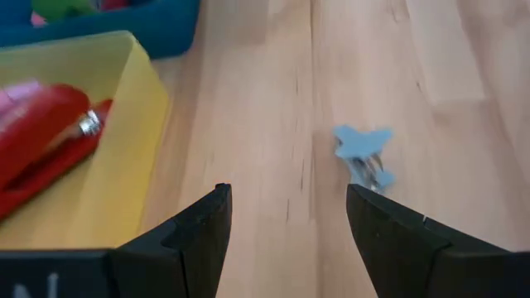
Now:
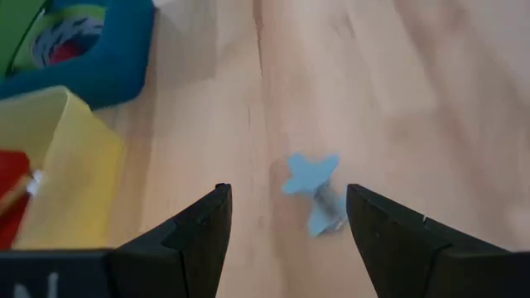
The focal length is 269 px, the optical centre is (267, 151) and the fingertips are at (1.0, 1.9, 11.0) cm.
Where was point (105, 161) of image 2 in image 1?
[156, 111]
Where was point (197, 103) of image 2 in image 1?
[245, 67]
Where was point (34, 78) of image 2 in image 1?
[99, 21]
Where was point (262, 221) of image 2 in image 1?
[302, 183]
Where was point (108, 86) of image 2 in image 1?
[164, 39]
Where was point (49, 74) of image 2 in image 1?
[112, 19]
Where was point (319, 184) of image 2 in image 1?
[371, 153]
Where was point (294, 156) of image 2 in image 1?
[341, 126]
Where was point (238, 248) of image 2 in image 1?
[277, 205]
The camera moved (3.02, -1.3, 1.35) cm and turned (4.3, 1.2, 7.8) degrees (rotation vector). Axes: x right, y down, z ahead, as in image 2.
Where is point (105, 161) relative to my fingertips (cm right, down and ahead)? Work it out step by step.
In image 1: (156, 111)
Lens distortion: small
Corrected for the turn = (156, 111) rotated by (-4.3, -1.2, -7.8) degrees = (147, 147)
Disparity in x = 147 - 105 = 42 px
Pixels from centre = 147 - 267 = -120 px
Depth = (focal length * move right - pixels from centre * move ahead) / disparity = (269 * 3.02 - (-120) * 1.35) / 42 = (812.38 - (-162)) / 42 = 974.38 / 42 = 23.2 cm
Right of the camera = (x - centre x) * depth / focal length = (105 - 267) * 23.2 / 269 = -14.0 cm
Down from the camera = (y - centre y) * depth / focal length = (161 - 151) * 23.2 / 269 = 0.9 cm
Offset = (right, down, depth) - fingertips = (-14.0, 0.9, 23.2) - (1.0, 1.9, 11.0) = (-15.0, -1.0, 12.2) cm
Would the fingertips close on that exact spot? no
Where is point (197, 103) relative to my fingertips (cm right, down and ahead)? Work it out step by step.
In image 1: (245, 67)
Lens distortion: small
Corrected for the turn = (245, 67) rotated by (-4.3, -1.2, -7.8) degrees = (230, 93)
Disparity in x = 230 - 197 = 33 px
Pixels from centre = 230 - 267 = -37 px
Depth = (focal length * move right - pixels from centre * move ahead) / disparity = (269 * 3.02 - (-37) * 1.35) / 33 = (812.38 - (-49.95)) / 33 = 862.33 / 33 = 26.1 cm
Right of the camera = (x - centre x) * depth / focal length = (197 - 267) * 26.1 / 269 = -6.8 cm
Down from the camera = (y - centre y) * depth / focal length = (103 - 151) * 26.1 / 269 = -4.7 cm
Offset = (right, down, depth) - fingertips = (-6.8, -4.7, 26.1) - (1.0, 1.9, 11.0) = (-7.8, -6.6, 15.1) cm
Would the fingertips close on that exact spot? no
